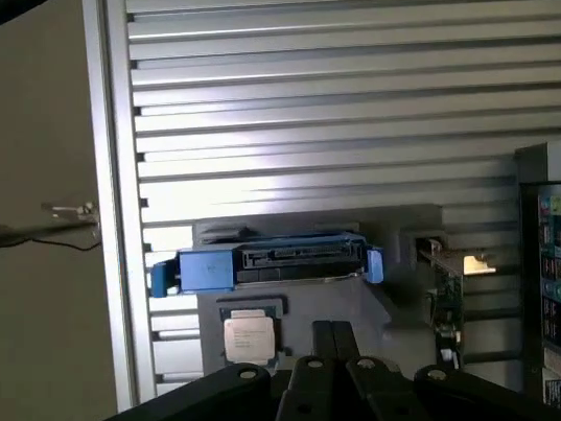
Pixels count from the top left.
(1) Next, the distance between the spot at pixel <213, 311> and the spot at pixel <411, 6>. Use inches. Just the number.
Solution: 12.4
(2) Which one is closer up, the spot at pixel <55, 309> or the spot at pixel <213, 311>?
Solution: spot at pixel <213, 311>
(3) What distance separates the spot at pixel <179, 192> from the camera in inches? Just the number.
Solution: 14.5
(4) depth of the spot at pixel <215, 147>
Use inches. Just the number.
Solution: 14.4
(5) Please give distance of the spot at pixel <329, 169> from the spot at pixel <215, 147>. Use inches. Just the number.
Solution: 4.0
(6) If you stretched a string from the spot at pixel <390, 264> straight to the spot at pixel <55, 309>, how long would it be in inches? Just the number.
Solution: 48.2
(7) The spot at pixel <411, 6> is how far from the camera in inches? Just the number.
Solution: 13.9
